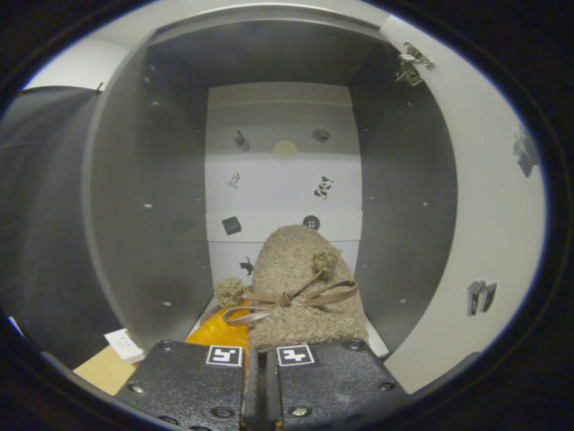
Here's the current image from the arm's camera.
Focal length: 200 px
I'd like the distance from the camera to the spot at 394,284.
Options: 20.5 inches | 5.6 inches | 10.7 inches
10.7 inches
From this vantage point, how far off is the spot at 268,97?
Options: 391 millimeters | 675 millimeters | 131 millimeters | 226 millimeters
391 millimeters
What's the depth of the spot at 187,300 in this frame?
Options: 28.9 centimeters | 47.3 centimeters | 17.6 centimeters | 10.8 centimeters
28.9 centimeters
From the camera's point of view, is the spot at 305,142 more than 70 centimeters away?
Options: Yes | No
No
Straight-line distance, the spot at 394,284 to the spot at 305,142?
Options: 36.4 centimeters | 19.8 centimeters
36.4 centimeters
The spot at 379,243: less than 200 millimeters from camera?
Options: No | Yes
No
